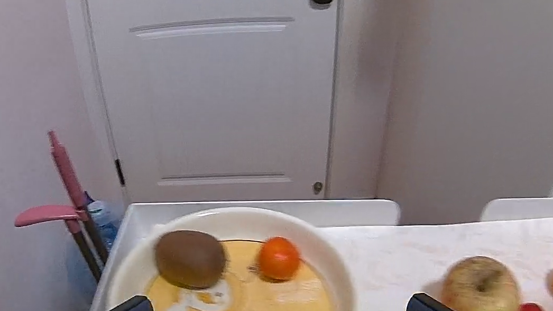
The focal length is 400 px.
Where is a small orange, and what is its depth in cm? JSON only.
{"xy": [280, 258], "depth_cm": 33.4}
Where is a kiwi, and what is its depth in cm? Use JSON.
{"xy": [190, 258], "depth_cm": 32.4}
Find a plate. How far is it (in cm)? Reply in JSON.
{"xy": [341, 266], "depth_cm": 33.2}
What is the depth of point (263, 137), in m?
1.33
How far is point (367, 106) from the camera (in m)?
1.26
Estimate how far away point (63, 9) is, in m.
0.95
